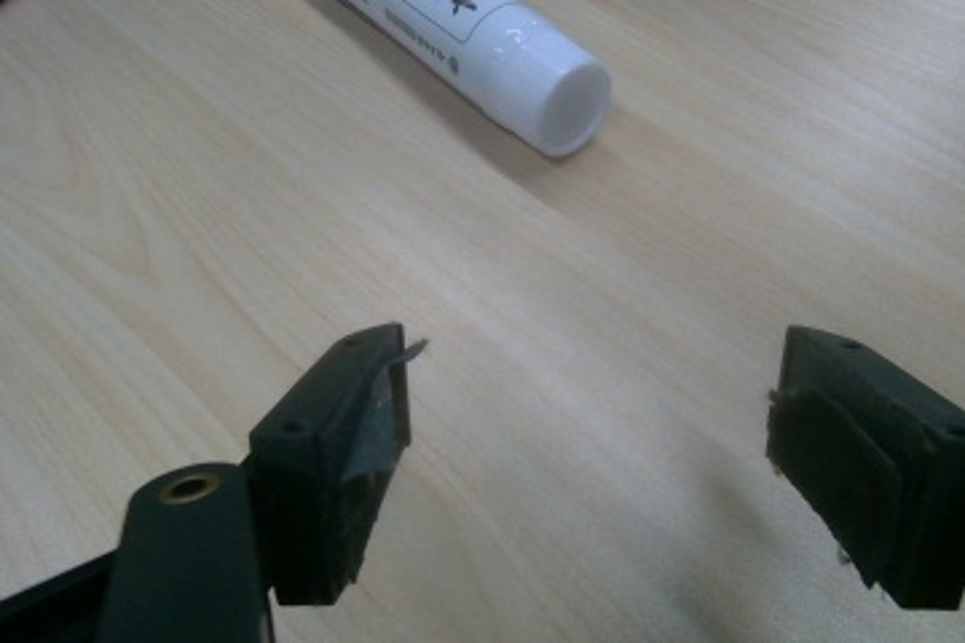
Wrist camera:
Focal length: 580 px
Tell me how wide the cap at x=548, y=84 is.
31 millimeters
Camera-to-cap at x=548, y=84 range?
148 millimeters
